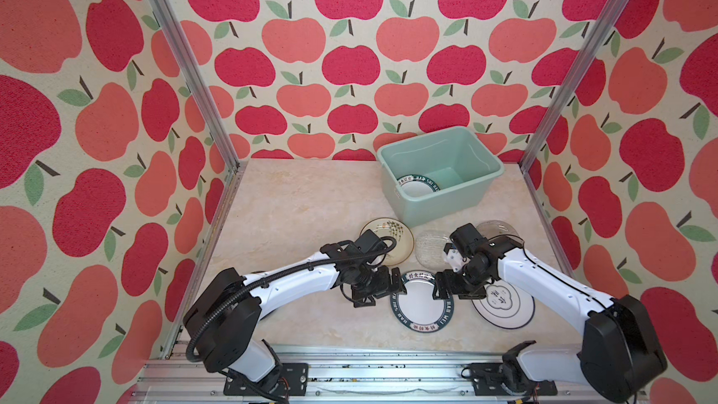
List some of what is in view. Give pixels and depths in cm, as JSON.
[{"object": "mint green plastic bin", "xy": [439, 175], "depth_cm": 115.4}]
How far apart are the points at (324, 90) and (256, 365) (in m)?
0.822
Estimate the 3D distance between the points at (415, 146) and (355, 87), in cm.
28.8
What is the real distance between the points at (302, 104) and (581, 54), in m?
0.886
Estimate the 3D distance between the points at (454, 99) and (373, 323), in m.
0.776
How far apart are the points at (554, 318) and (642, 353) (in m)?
0.471
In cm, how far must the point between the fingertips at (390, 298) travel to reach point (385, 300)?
8.4
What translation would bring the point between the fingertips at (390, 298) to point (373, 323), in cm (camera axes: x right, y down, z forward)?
-4.3, 8.2, 3.6
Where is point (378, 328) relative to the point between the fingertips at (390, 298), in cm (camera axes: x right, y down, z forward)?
-3.0, 9.2, 2.4
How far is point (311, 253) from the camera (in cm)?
98.2
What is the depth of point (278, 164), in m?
1.234
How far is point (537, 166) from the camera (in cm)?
118.9
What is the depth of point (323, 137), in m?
1.179
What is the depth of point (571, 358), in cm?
50.5
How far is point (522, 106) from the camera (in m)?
1.077
